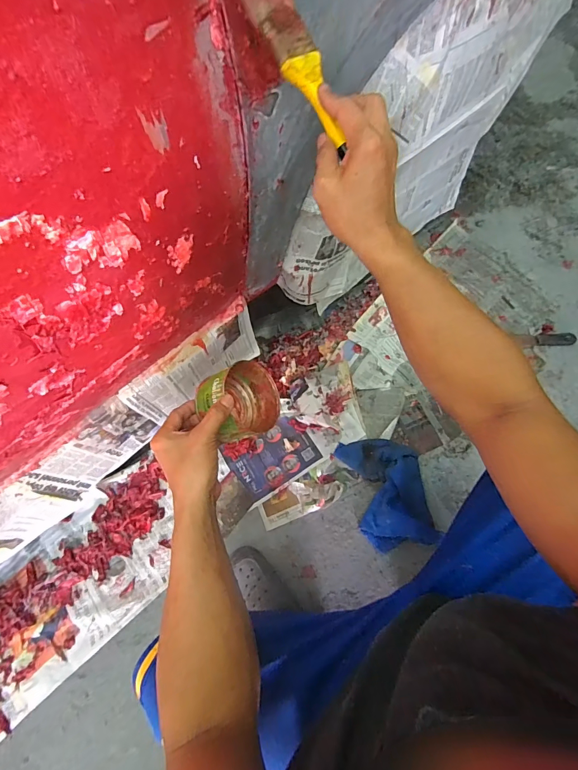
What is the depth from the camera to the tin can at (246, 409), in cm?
50.0
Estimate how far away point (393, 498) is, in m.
0.783
